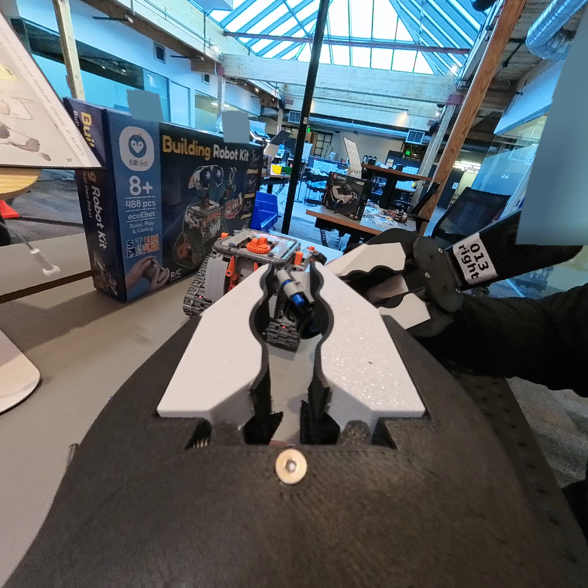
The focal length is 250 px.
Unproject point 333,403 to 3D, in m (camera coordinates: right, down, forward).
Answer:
(0.011, 0.030, 0.070)

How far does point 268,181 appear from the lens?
3400mm

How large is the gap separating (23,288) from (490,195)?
2.69m

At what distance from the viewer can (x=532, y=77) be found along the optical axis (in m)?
4.34

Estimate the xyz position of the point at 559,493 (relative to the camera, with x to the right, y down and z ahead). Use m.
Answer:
(0.217, 0.163, 0.208)

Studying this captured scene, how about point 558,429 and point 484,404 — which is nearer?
point 484,404

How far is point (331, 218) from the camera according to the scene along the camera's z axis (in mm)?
1699

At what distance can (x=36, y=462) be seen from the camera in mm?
176

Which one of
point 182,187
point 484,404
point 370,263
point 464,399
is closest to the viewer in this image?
point 464,399

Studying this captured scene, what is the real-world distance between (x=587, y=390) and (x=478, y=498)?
42.8 cm

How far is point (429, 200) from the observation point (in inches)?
137.06

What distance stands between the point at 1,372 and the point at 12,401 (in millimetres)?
41

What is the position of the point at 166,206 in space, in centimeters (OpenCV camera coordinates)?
(-17.4, -11.9, 34.1)

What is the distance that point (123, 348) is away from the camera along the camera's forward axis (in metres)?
0.28

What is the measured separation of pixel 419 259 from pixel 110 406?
0.740ft

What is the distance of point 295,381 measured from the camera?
0.927 feet

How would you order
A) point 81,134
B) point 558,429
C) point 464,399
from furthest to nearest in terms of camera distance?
point 558,429, point 81,134, point 464,399

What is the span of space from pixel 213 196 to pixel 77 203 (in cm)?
361.4

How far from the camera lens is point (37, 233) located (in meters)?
2.12

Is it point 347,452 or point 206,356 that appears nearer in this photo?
point 347,452

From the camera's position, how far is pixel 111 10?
15.446 ft

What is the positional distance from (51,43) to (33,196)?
163.86 inches

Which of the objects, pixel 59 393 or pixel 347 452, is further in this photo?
pixel 59 393
